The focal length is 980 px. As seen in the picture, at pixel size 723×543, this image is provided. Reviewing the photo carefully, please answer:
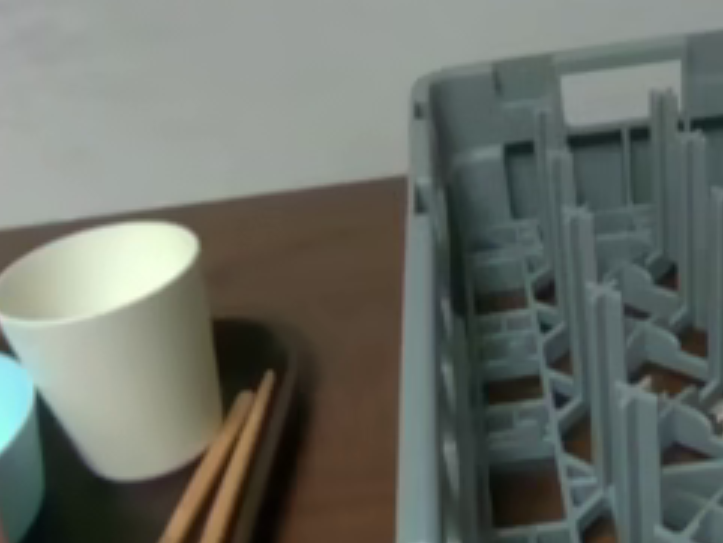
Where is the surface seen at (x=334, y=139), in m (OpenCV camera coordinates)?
(-0.014, -0.081, 0.609)

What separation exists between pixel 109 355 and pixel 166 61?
11.31 inches

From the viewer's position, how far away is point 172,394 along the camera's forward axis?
1.221 feet

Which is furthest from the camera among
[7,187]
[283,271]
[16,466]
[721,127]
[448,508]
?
[7,187]

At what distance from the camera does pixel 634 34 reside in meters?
0.560

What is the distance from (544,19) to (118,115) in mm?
262

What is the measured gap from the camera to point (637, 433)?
0.821ft

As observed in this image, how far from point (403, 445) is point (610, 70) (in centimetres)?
29.9

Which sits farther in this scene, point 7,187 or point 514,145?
point 7,187

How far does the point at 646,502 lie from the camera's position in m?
0.259

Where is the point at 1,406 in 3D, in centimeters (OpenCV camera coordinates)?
(-13.8, 5.3, 39.5)

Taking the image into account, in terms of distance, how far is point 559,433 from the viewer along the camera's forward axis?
1.173 ft

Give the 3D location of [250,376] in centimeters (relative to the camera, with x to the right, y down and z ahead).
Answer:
(-4.8, 4.8, 44.6)

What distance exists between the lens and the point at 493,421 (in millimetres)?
375

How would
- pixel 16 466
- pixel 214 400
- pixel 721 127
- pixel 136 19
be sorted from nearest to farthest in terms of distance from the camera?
pixel 16 466
pixel 214 400
pixel 721 127
pixel 136 19

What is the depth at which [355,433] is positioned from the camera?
39.6 centimetres

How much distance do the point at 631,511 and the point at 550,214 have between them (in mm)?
224

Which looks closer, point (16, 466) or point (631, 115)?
point (16, 466)

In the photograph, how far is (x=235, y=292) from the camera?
1.711 ft

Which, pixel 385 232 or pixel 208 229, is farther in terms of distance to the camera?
pixel 208 229

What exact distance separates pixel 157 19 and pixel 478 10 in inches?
7.28

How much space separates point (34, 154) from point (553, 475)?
0.418 metres

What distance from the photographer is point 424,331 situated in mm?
266
